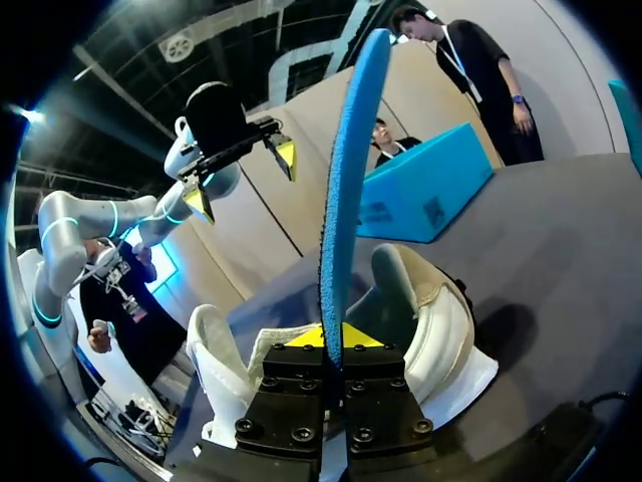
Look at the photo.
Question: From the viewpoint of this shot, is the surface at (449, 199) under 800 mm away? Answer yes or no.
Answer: yes

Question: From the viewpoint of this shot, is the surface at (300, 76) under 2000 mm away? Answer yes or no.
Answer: no

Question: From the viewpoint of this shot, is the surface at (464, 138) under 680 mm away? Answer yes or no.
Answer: yes

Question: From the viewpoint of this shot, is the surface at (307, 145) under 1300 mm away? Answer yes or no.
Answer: no

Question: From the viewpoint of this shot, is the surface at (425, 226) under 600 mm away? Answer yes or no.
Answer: yes

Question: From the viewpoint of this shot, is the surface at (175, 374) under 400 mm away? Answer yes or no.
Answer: no

